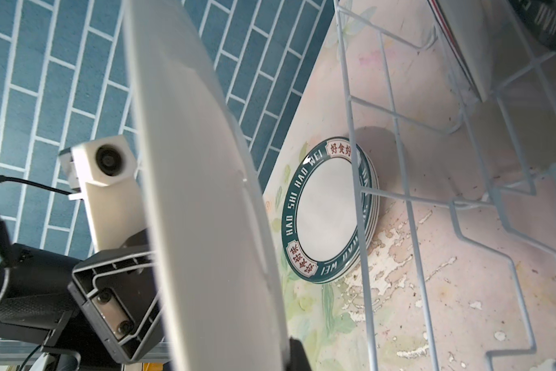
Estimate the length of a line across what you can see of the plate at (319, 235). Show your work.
Real size ≈ 17.8 cm
Edge pixels: (312, 148), (323, 282)
Size in the image = √((323 - 312)² + (282 - 148)²) = 134 px
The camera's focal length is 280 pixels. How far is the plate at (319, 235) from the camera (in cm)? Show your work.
Depth = focal length · real size / size in the image = 280 · 17.8 / 134 = 37.2 cm
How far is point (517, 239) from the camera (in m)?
0.21
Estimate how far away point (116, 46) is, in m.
0.46
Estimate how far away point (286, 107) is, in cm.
61.5
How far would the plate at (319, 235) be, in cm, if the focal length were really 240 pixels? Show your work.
Depth = focal length · real size / size in the image = 240 · 17.8 / 134 = 31.9 cm
